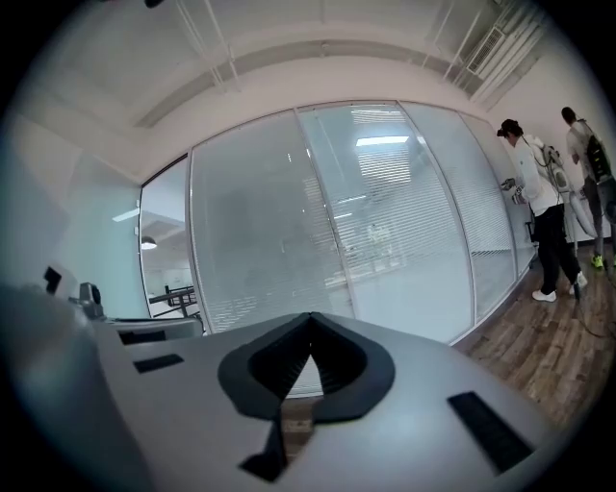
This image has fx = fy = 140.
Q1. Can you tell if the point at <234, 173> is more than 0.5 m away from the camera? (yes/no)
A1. yes

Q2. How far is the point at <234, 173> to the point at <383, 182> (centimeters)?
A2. About 122.4 cm apart.

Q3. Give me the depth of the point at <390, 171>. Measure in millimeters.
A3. It's about 1023 mm away.

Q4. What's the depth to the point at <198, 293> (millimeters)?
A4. Roughly 998 mm from the viewpoint.

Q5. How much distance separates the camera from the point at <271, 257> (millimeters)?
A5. It's 1015 mm away.

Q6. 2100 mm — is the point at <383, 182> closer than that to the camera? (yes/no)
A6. yes

